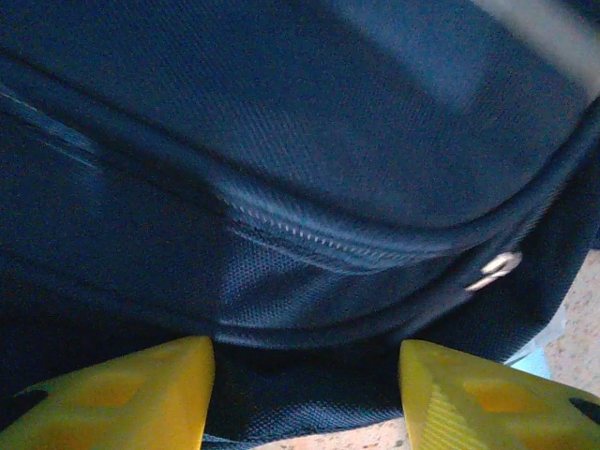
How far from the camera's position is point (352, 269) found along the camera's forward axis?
8.5 centimetres

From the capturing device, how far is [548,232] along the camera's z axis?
0.11 m

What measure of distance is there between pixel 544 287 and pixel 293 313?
7.9cm

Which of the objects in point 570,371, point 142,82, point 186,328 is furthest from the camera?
point 570,371

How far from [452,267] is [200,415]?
75 millimetres

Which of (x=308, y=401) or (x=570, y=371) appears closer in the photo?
(x=308, y=401)

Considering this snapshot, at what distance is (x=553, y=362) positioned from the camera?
19.3 cm

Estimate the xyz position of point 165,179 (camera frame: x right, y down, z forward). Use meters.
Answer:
(-0.027, -0.009, 0.073)

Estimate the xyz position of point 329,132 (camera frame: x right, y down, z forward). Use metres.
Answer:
(0.006, -0.018, 0.073)

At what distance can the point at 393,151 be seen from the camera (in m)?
0.08

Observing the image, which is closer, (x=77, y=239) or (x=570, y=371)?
(x=77, y=239)

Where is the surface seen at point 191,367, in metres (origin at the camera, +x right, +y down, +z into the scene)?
(-0.023, 0.031, 0.078)

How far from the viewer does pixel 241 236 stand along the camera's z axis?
8.0cm

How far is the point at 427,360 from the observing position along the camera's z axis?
0.08 m

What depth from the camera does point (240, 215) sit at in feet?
0.24

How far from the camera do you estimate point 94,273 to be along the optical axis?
0.258 ft

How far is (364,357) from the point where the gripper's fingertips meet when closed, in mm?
20

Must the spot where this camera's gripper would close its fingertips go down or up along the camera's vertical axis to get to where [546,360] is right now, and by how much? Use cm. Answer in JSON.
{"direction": "down", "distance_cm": 3.8}

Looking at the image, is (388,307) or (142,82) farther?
(388,307)

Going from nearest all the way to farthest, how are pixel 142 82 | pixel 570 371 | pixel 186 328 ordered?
pixel 142 82, pixel 186 328, pixel 570 371

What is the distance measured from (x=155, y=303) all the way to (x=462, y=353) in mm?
70

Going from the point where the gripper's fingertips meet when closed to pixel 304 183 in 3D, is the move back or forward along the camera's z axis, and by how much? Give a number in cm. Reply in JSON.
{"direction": "back", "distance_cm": 2.1}

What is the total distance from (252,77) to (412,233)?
0.05m

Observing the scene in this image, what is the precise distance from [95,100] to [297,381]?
79 mm

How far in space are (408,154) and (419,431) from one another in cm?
6.0

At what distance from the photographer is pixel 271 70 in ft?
0.23

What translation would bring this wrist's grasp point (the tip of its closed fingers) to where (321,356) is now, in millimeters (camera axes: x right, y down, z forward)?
(4, 1, 5)
